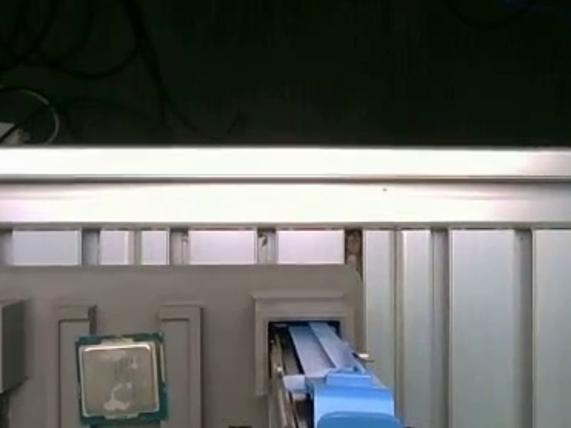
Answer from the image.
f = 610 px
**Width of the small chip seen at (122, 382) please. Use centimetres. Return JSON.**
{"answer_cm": 3.4}

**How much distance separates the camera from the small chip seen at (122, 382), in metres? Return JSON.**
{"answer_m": 0.253}

